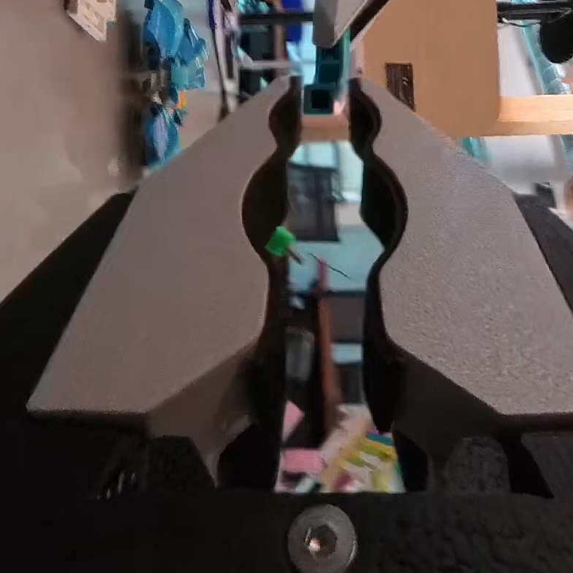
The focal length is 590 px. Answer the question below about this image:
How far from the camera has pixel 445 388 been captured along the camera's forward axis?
2.79 inches

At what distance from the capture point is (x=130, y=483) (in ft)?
0.230

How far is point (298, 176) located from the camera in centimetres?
294.5

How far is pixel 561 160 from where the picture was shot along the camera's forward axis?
448.3 cm

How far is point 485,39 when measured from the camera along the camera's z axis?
730 mm

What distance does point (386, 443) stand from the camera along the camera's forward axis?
0.935 ft

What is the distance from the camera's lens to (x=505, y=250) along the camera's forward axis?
0.085m

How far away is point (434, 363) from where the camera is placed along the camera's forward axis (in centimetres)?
7.2

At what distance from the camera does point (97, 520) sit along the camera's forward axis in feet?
0.197
